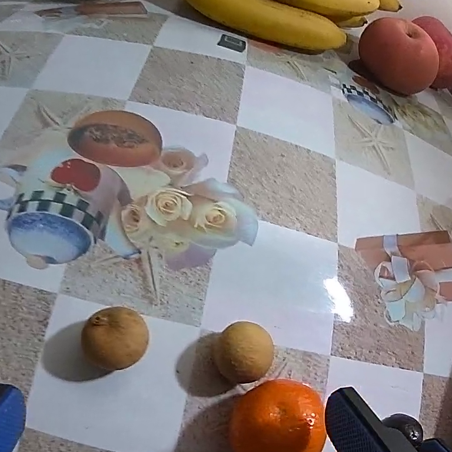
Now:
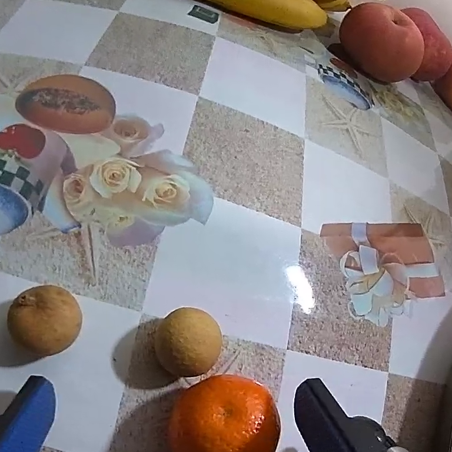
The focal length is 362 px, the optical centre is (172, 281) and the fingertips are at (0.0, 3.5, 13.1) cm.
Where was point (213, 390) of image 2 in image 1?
[269, 392]
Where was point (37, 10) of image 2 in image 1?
[75, 47]
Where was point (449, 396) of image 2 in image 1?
out of view
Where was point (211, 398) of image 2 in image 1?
[267, 399]
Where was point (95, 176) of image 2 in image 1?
[150, 206]
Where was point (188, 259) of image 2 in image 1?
[239, 278]
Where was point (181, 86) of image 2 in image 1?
[220, 117]
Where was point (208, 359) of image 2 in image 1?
[263, 366]
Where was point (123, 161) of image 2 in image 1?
[174, 191]
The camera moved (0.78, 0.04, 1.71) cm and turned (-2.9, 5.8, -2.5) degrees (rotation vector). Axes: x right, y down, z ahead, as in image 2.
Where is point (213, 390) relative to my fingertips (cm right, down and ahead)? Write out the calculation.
Match in image 1: (269, 392)
Lens distortion: too large to triangulate
Depth by eye ≈ 11.6 cm
Right of the camera = (x - centre x) * depth / focal length = (213 - 172) * 11.6 / 362 = 1.3 cm
Down from the camera = (y - centre y) * depth / focal length = (390 - 281) * 11.6 / 362 = 3.5 cm
Offset = (right, down, depth) - fingertips = (1.3, 3.5, 11.6) - (0.0, 3.5, 13.1) = (1.3, 0.0, -1.5) cm
Would closing now pinch that exact spot? yes
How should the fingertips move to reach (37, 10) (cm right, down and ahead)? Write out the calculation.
Match in image 1: (75, 47)
Lens distortion: too large to triangulate
Depth by eye ≈ 17.7 cm
Right of the camera ≈ -8.9 cm
Down from the camera ≈ -18.0 cm
Offset = (right, down, depth) - fingertips = (-8.9, -18.0, 17.7) - (0.0, 3.5, 13.1) = (-8.9, -21.5, 4.6) cm
Would closing now pinch that exact spot? no
